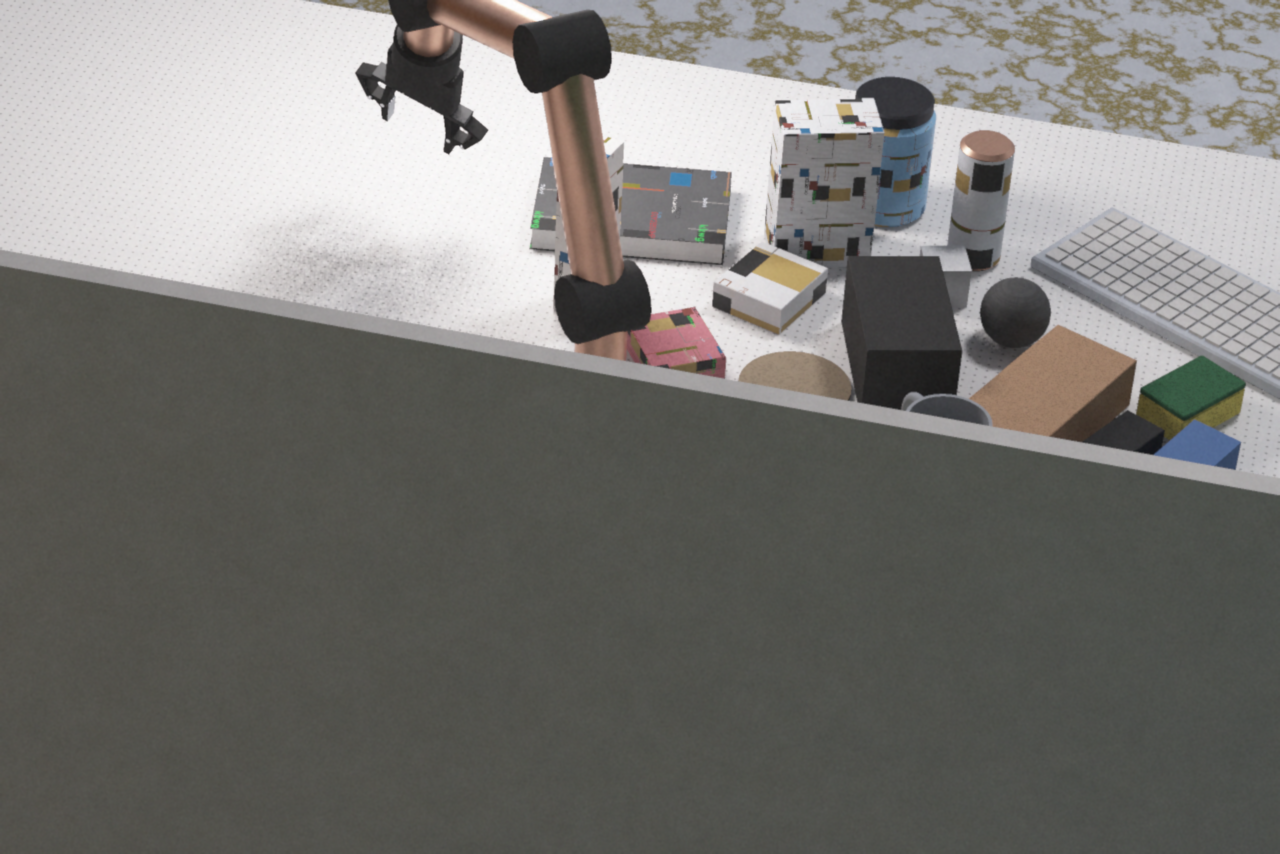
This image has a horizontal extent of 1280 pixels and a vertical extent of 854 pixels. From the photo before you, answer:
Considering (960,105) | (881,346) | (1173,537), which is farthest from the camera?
(960,105)

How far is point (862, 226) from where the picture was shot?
10.374ft

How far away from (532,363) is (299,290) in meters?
0.746

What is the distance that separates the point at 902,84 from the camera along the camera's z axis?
3.218 m

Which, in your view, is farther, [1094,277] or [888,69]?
[888,69]

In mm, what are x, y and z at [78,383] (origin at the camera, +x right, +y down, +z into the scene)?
(-433, -34, 2535)

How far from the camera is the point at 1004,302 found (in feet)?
10.028

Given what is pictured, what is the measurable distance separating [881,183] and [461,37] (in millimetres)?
456

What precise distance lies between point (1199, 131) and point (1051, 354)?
1888 mm

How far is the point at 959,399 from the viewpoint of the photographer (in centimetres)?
289.1

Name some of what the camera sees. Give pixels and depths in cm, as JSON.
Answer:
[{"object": "ball", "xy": [1015, 312], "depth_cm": 305.3}, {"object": "book", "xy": [654, 213], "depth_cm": 320.6}]

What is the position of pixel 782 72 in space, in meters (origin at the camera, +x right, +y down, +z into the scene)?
(0.212, -0.527, 4.880)

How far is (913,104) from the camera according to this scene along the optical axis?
3.190 meters

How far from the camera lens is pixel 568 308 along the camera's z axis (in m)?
2.857

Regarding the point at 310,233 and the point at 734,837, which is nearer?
the point at 734,837

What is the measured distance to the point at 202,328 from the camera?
2.473 meters

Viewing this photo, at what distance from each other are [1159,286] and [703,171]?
465mm

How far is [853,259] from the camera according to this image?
10.063 ft
